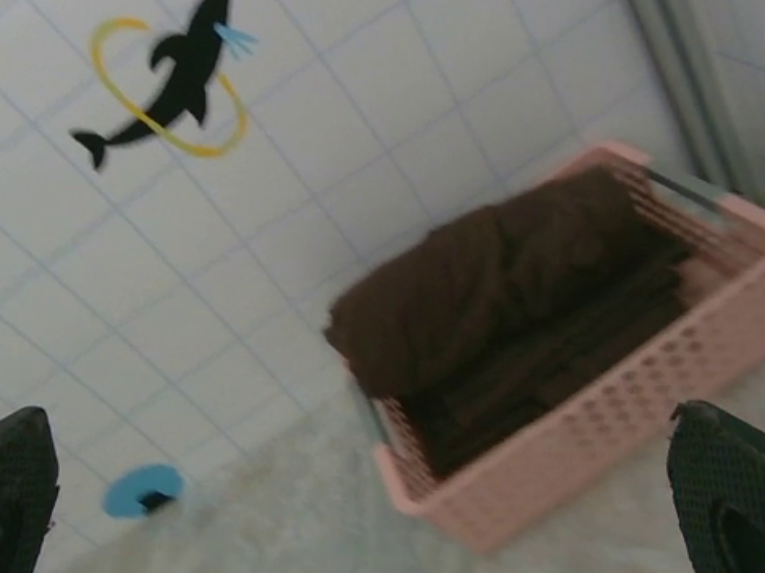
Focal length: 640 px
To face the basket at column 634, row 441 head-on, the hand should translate 0.186 m to the right and 0.248 m down.
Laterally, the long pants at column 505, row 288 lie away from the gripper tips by 0.116 m to the right.
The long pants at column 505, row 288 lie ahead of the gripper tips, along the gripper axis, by 0.341 m.
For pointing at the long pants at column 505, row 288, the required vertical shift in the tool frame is down.
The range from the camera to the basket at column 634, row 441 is 0.417 m.
